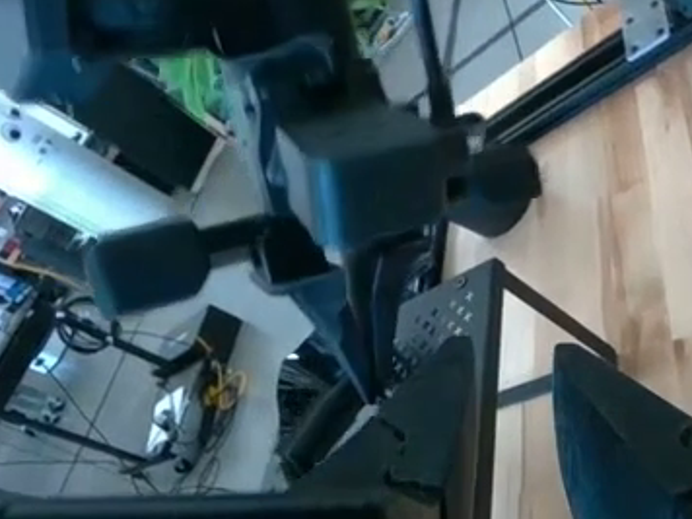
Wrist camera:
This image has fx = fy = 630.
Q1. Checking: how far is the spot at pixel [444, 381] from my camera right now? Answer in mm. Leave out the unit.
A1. 86

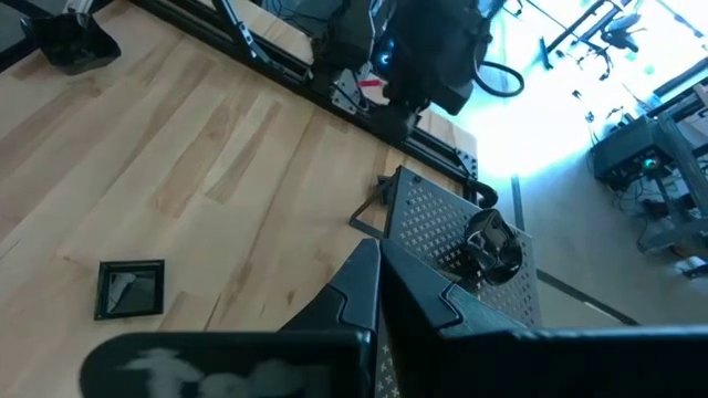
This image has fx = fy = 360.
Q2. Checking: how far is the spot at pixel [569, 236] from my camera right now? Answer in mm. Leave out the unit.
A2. 2541

